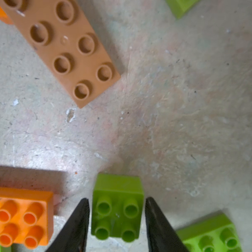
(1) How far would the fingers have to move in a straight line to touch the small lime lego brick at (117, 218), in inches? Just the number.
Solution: 0.3
